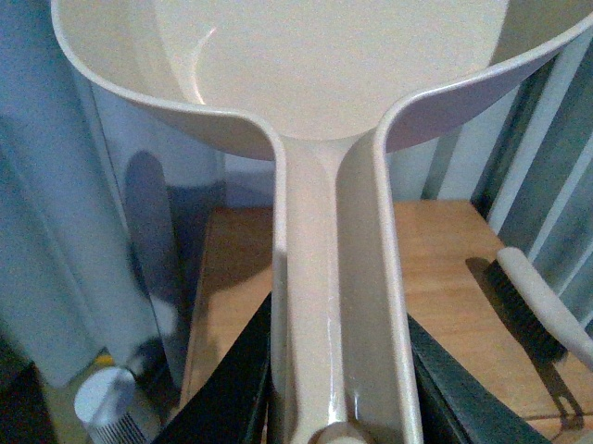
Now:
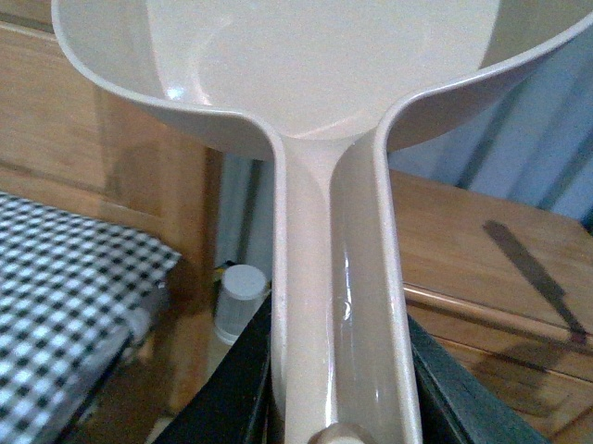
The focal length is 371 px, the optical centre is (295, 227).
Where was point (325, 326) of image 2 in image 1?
moved
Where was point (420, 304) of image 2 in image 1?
hidden
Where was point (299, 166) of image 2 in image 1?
moved
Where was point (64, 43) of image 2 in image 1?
moved
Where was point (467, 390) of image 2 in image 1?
on the gripper
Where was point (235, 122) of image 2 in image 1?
on the gripper
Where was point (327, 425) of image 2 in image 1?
moved
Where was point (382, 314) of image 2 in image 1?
on the gripper
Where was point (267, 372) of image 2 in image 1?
on the gripper
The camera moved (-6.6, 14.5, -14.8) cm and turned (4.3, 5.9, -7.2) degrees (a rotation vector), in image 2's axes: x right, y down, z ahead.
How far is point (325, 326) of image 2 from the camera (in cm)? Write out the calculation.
Match in image 1: it moved, so can't triangulate
Depth by eye: about 8.9 cm
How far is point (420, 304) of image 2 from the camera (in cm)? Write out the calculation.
Match in image 1: hidden, so can't triangulate
Depth by eye: about 53.6 cm
